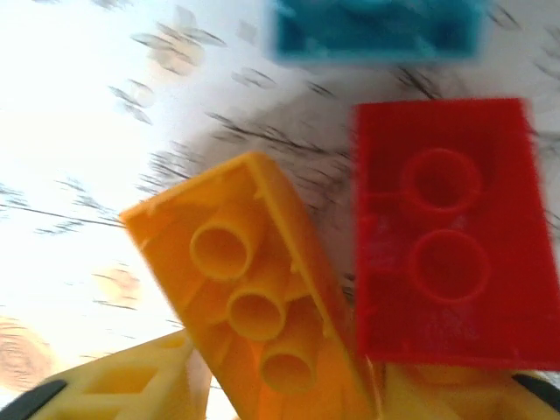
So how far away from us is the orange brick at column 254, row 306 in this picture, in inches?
~2.8 in.
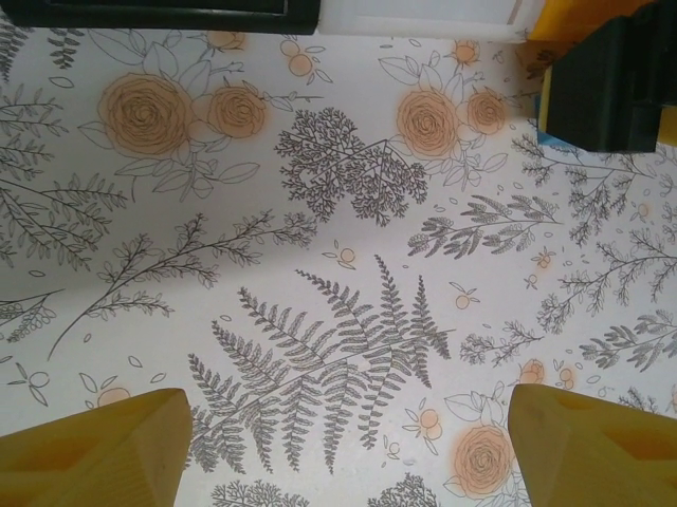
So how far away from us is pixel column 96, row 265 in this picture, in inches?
~7.1 in.
